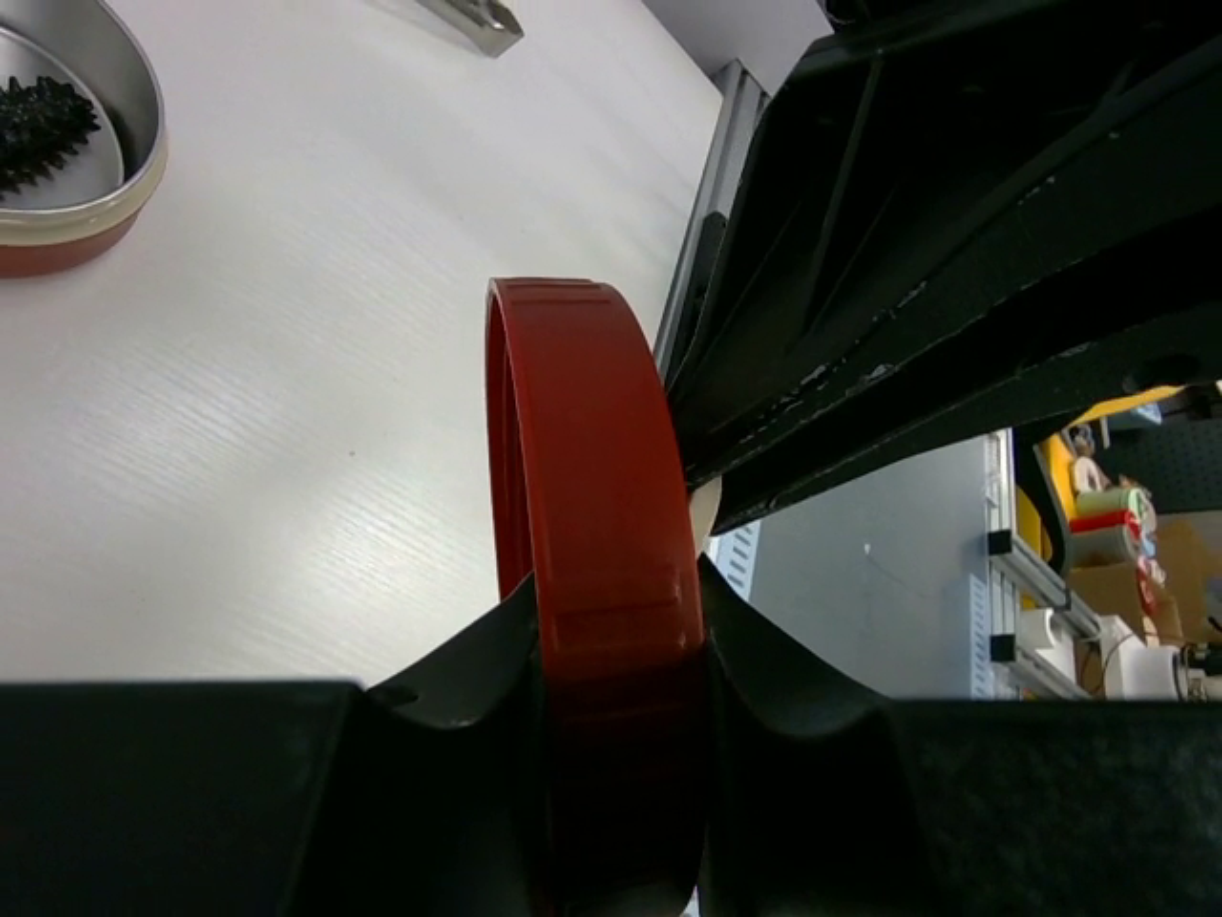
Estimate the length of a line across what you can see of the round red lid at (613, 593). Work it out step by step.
Actual span ≈ 1.9 cm
Opposite edges: (538, 603), (697, 583)
Span in the image = √((697 − 538)² + (603 − 583)²) = 160 px
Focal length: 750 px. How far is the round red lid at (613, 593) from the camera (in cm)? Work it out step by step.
Depth = focal length × actual span / span in the image = 750 × 1.9 / 160 = 8.9 cm
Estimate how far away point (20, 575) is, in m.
0.261
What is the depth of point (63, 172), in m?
0.293
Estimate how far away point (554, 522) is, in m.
0.086
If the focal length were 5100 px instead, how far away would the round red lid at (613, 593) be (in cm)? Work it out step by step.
Depth = focal length × actual span / span in the image = 5100 × 1.9 / 160 = 60.6 cm
